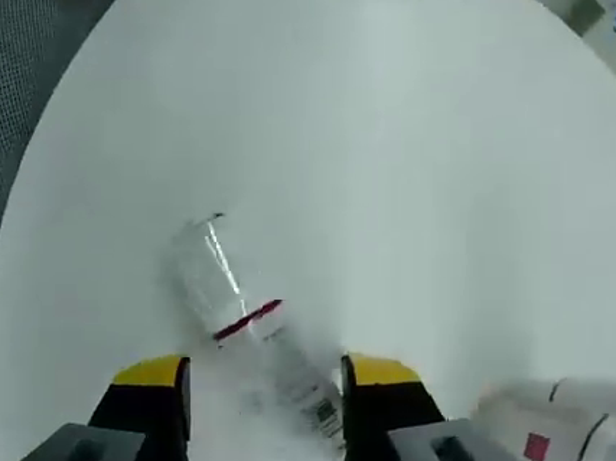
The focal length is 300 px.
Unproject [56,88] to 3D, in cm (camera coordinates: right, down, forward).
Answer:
(-16.1, -9.5, 13.3)

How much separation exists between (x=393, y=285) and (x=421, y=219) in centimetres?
3.8

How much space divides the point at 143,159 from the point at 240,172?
51mm

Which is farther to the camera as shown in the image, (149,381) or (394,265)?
(394,265)

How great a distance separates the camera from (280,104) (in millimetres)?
152

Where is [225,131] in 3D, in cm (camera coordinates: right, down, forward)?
(-4.0, -5.0, 14.4)

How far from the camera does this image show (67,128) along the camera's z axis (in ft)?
0.424

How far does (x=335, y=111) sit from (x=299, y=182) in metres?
0.048

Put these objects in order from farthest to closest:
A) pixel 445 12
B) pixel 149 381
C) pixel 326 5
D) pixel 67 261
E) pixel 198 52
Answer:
pixel 445 12 → pixel 326 5 → pixel 198 52 → pixel 67 261 → pixel 149 381

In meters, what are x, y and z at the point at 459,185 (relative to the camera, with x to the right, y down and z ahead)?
(0.088, -0.025, 0.160)

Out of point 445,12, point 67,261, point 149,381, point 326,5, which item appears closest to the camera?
point 149,381

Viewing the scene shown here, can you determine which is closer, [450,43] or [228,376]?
[228,376]

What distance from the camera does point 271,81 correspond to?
15.5cm

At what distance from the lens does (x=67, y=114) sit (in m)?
0.131

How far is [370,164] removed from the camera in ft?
0.500

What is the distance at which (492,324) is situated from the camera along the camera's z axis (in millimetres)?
146

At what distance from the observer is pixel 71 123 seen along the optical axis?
130mm

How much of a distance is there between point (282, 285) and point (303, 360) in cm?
3.5

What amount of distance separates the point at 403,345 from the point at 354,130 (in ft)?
0.366

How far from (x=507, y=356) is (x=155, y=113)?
245 mm

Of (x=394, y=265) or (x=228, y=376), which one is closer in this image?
(x=228, y=376)

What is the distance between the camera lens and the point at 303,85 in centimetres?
15.8

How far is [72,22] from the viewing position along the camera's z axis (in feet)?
0.466
